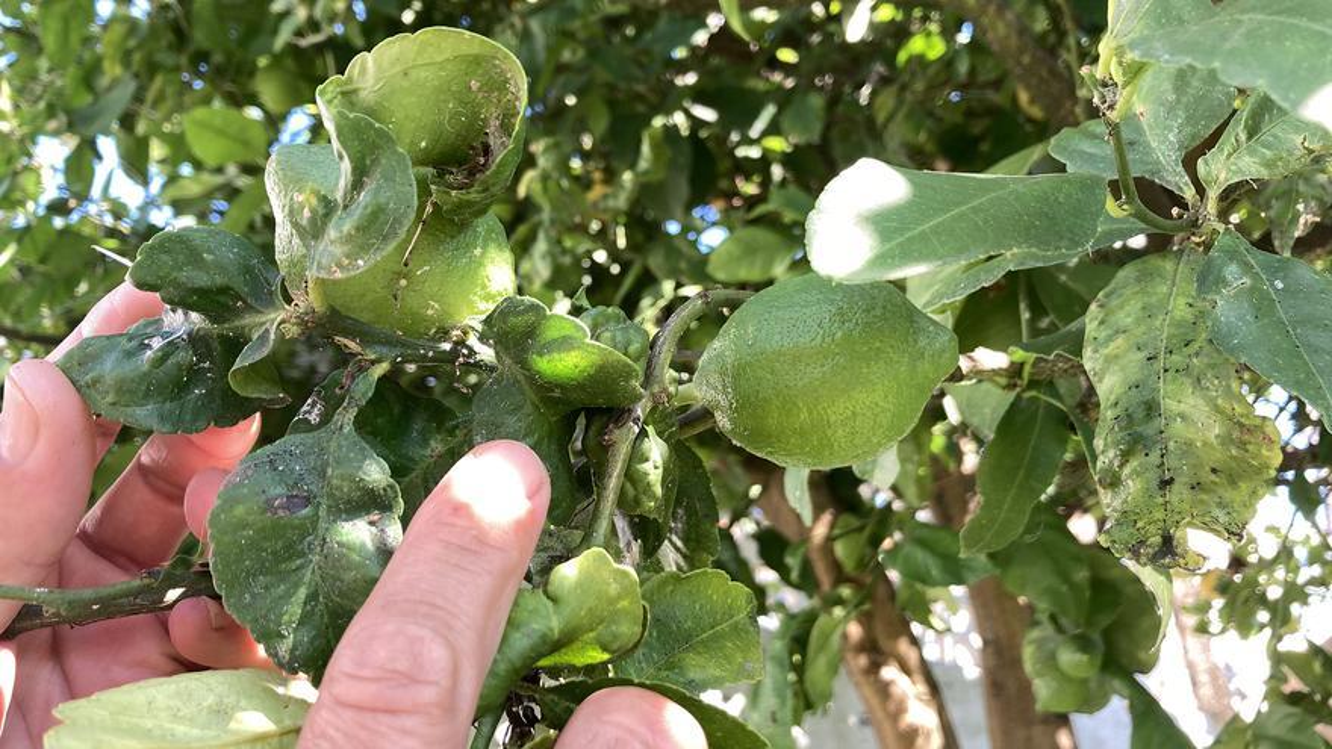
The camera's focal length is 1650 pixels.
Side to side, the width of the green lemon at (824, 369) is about 1.9 inches.
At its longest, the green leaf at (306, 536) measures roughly 2.5 inches.
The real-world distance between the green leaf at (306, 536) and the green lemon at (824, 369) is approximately 5.1 inches.
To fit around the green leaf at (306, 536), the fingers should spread 1.5 inches.
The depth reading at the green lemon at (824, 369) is 15.8 inches.
